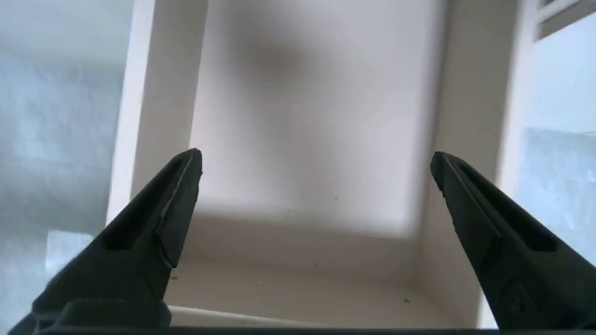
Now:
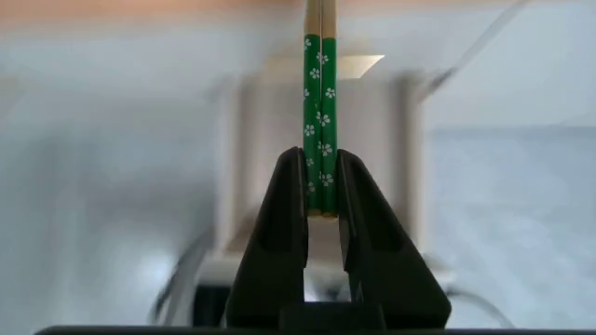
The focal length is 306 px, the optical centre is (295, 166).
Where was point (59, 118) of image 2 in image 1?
out of view
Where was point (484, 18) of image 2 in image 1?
out of view
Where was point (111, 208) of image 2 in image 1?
out of view
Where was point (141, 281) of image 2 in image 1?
[14, 285]
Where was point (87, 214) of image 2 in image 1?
out of view
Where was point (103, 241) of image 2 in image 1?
out of view
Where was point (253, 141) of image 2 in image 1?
[199, 96]
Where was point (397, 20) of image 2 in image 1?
out of view
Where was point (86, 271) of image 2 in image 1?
out of view
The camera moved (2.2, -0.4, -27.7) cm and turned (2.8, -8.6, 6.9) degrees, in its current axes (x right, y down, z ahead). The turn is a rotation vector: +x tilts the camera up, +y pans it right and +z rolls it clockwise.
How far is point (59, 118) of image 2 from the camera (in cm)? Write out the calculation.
Match in image 1: out of view, so can't triangulate
Estimated depth ≈ 81.4 cm
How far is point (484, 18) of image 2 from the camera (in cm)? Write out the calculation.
Match in image 1: out of view, so can't triangulate
Estimated depth ≈ 30.4 cm
